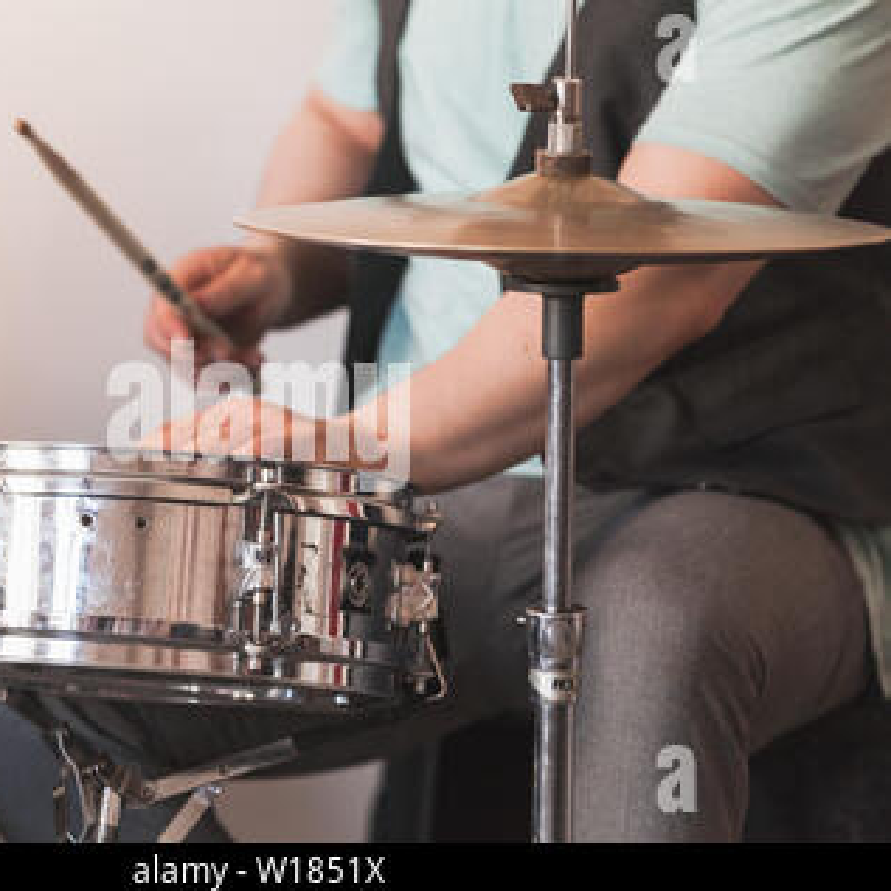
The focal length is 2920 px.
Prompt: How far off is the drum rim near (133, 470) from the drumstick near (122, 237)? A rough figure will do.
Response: 0.5 m

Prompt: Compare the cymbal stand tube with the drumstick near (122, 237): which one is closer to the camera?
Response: The cymbal stand tube

